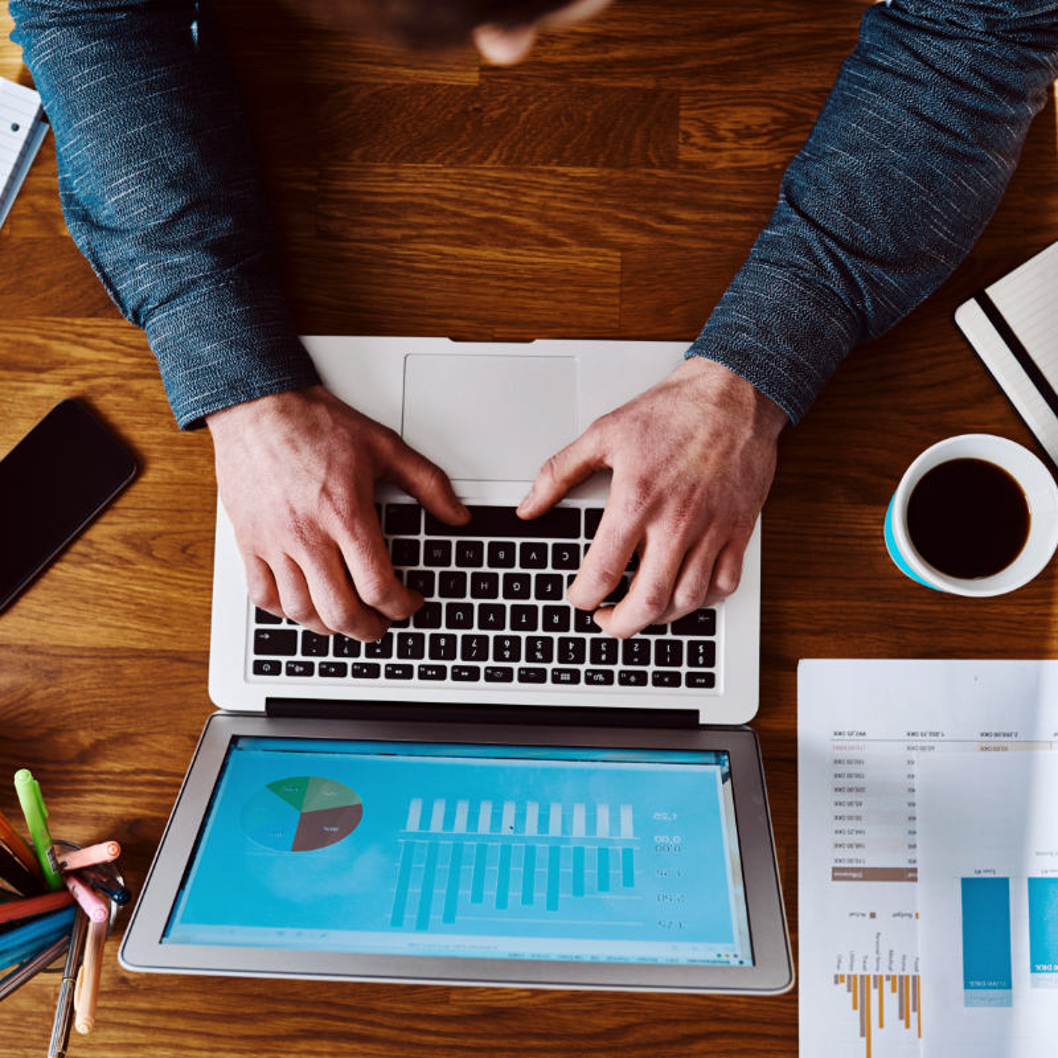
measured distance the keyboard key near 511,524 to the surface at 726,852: 22.4 cm.
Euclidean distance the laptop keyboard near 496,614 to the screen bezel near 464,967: 20.3 cm.
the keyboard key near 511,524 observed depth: 77.1 cm.
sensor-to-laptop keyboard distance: 76.8 cm.
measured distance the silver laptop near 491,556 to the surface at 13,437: 31.0 cm.
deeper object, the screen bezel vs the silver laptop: The silver laptop.
